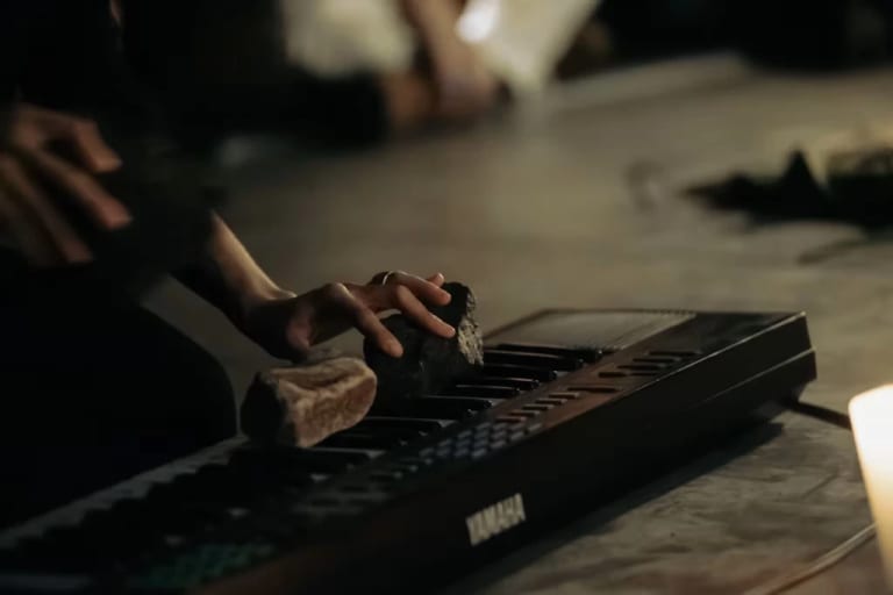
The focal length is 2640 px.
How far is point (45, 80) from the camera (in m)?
2.347
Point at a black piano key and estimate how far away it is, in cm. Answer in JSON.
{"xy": [555, 351], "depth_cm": 222.7}
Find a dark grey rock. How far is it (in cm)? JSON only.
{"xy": [428, 352], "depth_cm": 213.6}
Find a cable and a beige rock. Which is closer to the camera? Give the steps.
Cable: pixel (822, 414), depth ≈ 240.3 cm
Beige rock: pixel (308, 401), depth ≈ 202.9 cm
Compare the depths: 202.9 < 240.3
Answer: beige rock
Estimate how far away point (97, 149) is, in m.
1.901
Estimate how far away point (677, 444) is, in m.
2.184
